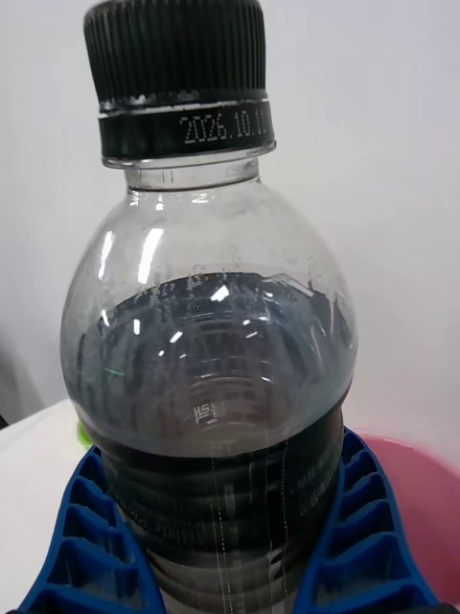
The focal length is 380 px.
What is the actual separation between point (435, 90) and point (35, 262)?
0.80 meters

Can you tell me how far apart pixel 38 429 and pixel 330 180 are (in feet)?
2.74

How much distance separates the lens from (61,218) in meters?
0.70

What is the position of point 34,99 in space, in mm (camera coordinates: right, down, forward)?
(-319, -352, 621)

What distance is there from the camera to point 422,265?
33.3cm

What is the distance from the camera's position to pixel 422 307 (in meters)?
0.35

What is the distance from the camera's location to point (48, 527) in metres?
0.59

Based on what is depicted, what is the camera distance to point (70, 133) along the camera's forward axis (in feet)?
1.94

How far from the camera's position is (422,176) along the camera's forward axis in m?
0.31

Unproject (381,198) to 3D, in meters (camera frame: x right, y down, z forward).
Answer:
(0.140, -0.100, 0.336)

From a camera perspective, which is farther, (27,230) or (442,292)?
(27,230)

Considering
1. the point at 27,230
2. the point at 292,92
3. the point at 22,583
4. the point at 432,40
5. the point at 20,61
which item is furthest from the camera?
the point at 27,230

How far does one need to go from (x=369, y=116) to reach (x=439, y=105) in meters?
0.05

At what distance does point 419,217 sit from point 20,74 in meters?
0.68

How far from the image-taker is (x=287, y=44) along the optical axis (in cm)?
34.6

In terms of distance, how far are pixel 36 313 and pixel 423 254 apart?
2.885 feet

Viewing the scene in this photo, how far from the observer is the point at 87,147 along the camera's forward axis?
1.868 ft

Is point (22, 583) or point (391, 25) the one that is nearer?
point (391, 25)

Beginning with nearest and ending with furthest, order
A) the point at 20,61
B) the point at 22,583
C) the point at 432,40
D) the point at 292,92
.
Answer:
the point at 432,40
the point at 292,92
the point at 22,583
the point at 20,61

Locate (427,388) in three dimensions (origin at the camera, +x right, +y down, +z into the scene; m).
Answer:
(0.199, 0.077, 0.368)

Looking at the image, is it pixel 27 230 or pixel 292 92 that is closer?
pixel 292 92

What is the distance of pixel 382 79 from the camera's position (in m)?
0.31

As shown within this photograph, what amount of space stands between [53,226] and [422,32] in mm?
670
